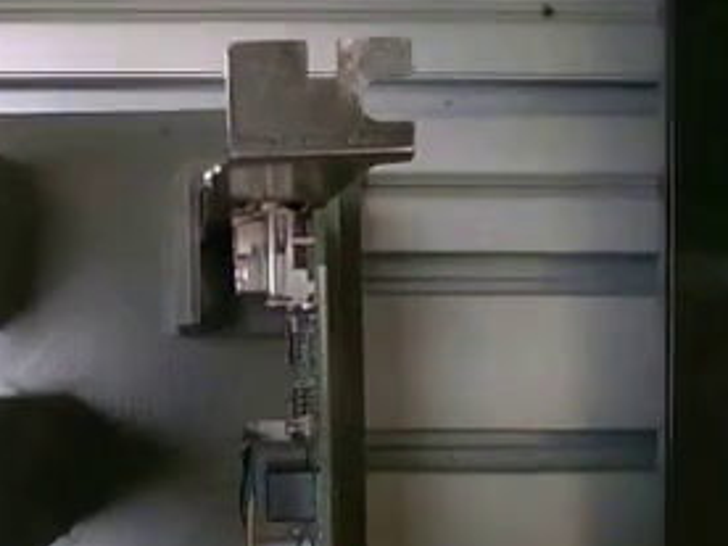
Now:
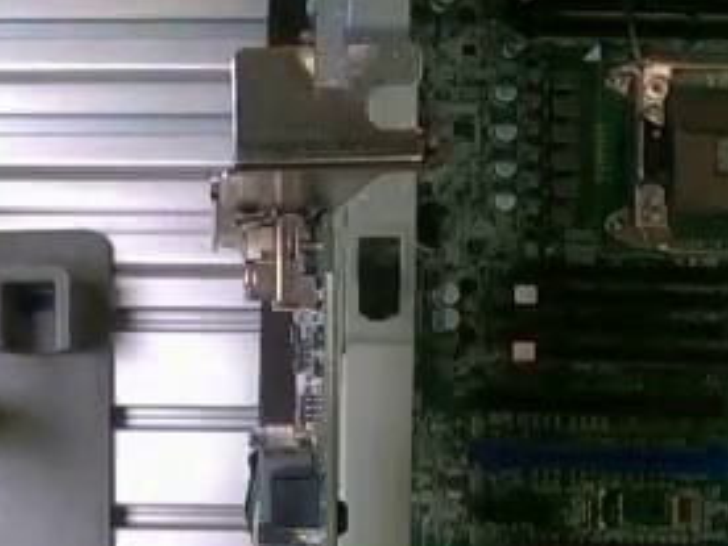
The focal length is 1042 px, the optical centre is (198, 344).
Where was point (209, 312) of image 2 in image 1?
[538, 263]
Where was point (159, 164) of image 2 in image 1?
out of view
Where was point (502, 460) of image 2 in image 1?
out of view
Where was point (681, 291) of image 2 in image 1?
out of view
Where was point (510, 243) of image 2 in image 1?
out of view
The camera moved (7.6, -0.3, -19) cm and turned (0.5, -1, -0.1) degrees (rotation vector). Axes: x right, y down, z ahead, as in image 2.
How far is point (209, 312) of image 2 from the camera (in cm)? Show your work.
Same point in image 1: (538, 263)
Lens distortion: small
With the camera's turn undone = (538, 263) rotated by (-0.5, 1, 0.1) degrees = (558, 272)
Disparity in x = 558 - 209 = 349 px
Pixels from centre = 558 - 198 = 360 px
Depth = (focal length * move right - pixels from centre * move ahead) / disparity = (1042 * 7.6 - 360 * (-19)) / 349 = (7919.2 - (-6840)) / 349 = 14759.2 / 349 = 42.3 cm
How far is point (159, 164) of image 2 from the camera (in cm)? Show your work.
Same point in image 1: out of view, so can't triangulate
Depth by eye ≈ 42.6 cm
